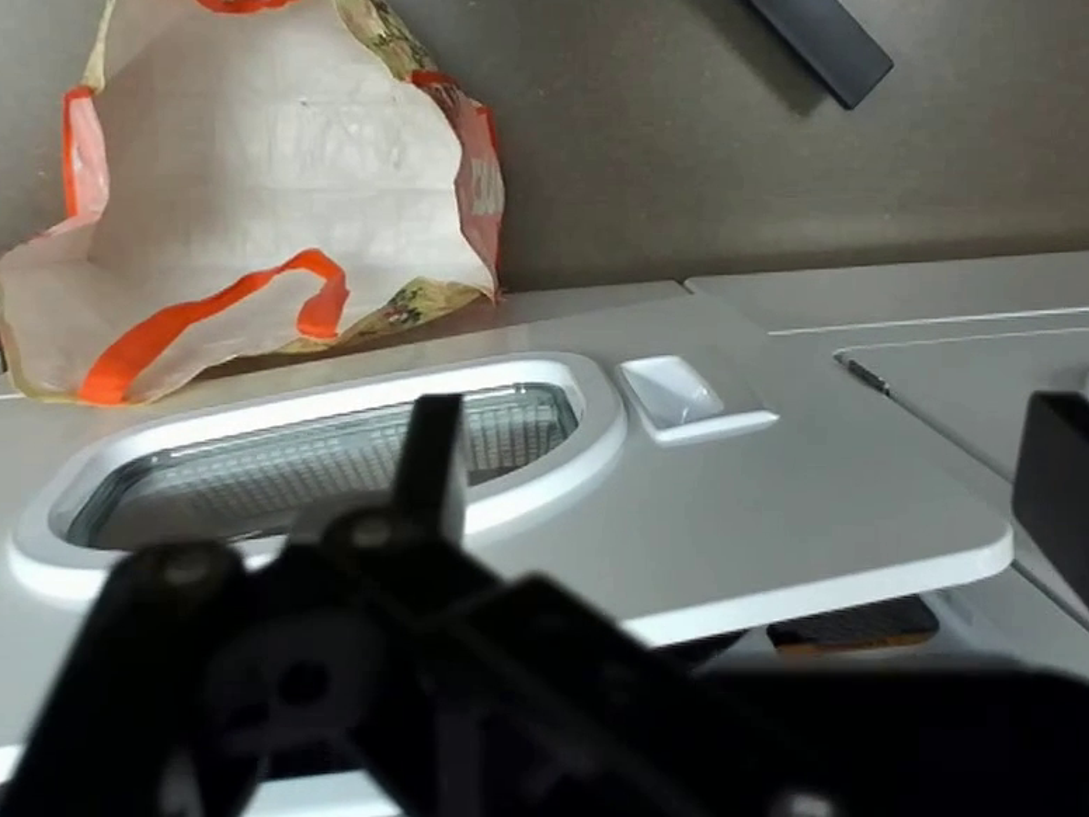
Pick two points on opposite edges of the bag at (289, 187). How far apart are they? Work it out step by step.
Physical size ≈ 35.9 cm
Edges: (66, 95), (495, 273)
Size in pixels = √((495 - 66)² + (273 - 95)²) = 464 px
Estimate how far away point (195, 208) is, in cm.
112.1
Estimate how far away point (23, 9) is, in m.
1.094
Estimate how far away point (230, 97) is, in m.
1.103
